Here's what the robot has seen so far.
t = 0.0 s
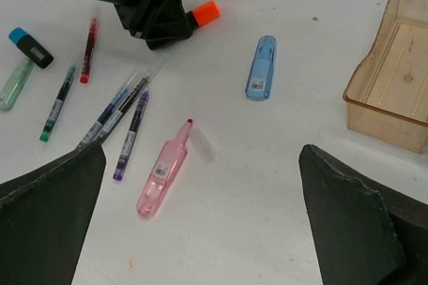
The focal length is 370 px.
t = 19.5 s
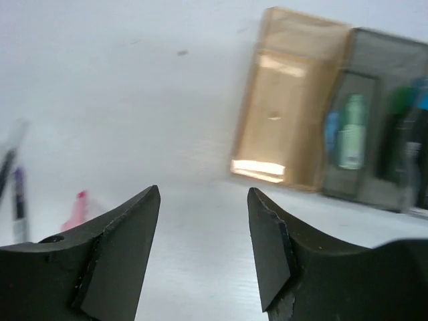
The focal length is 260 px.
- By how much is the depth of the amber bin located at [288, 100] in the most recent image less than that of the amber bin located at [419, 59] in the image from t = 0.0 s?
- 8.1 cm.
